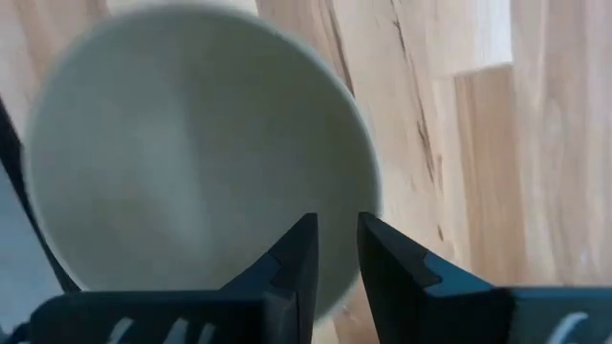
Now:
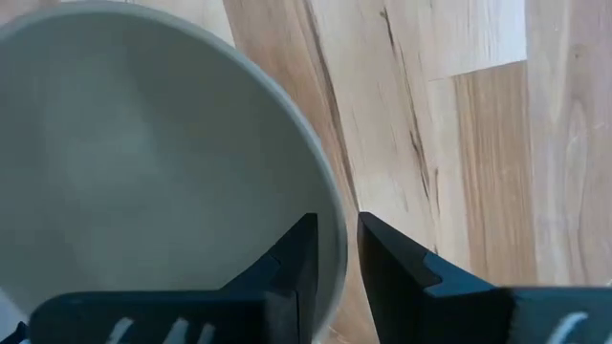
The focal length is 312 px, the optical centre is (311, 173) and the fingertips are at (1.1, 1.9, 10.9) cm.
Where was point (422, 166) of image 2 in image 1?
[427, 153]
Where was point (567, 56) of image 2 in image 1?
[544, 60]
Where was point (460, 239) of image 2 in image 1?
[460, 220]
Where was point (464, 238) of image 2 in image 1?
[464, 219]
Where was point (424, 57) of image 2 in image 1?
[429, 58]
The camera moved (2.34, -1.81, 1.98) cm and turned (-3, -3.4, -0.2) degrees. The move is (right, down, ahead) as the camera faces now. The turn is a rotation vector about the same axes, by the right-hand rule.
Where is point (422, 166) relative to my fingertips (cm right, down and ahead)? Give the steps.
Same point in image 1: (427, 153)
Lens distortion: small
Without the rotation = (427, 153) rotated by (3, 3.4, 0.2) degrees = (449, 136)
Disparity in y = 136 - 166 = -30 px
Pixels from centre = 136 - 173 = -37 px
Depth = (focal length × move down - pixels from centre × move ahead) / disparity = (312 × (-1.81) - (-37) × 1.98) / (-30) = (-564.72 - (-73.26)) / (-30) = -491.46 / (-30) = 16.4 cm
Right of the camera = (x - centre x) × depth / focal length = (422 - 311) × 16.4 / 312 = 5.8 cm
Down from the camera = (y - centre y) × depth / focal length = (166 - 173) × 16.4 / 312 = -0.4 cm
Offset = (right, down, depth) - fingertips = (5.8, -0.4, 16.4) - (1.1, 1.9, 10.9) = (4.7, -2.3, 5.5) cm
Would the fingertips close on that exact spot? no
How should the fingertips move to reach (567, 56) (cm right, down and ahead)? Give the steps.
Same point in image 1: (544, 60)
Lens distortion: small
Without the rotation = (544, 60) rotated by (3, 3.4, 0.2) degrees = (580, 36)
Disparity in y = 36 - 56 = -20 px
Pixels from centre = 36 - 173 = -137 px
Depth = (focal length × move down - pixels from centre × move ahead) / disparity = (312 × (-1.81) - (-137) × 1.98) / (-20) = (-564.72 - (-271.26)) / (-20) = -293.46 / (-20) = 14.7 cm
Right of the camera ≈ 12.2 cm
Down from the camera ≈ -5.6 cm
Offset = (right, down, depth) - fingertips = (12.2, -5.6, 14.7) - (1.1, 1.9, 10.9) = (11.1, -7.5, 3.8) cm
Would the fingertips close on that exact spot? no
